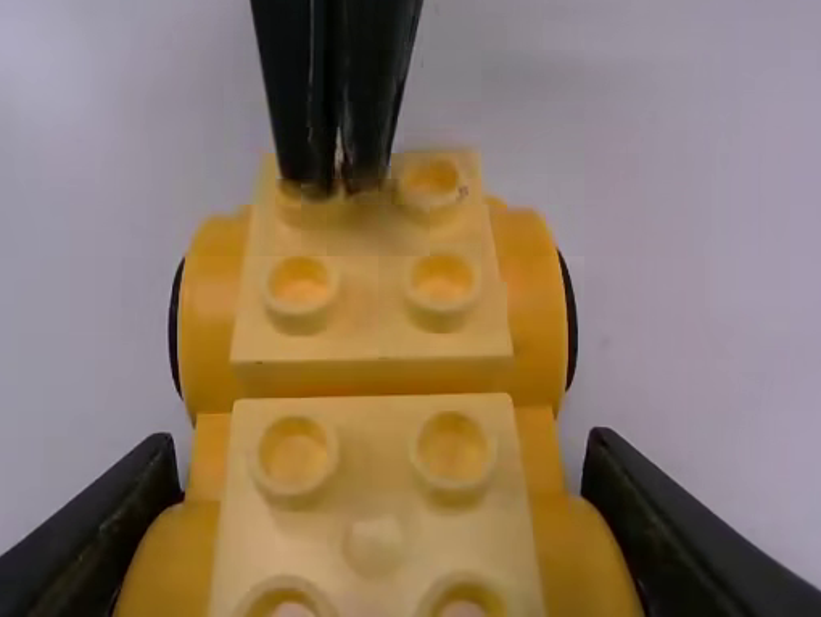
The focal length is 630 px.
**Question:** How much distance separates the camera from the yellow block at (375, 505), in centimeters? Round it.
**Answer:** 7

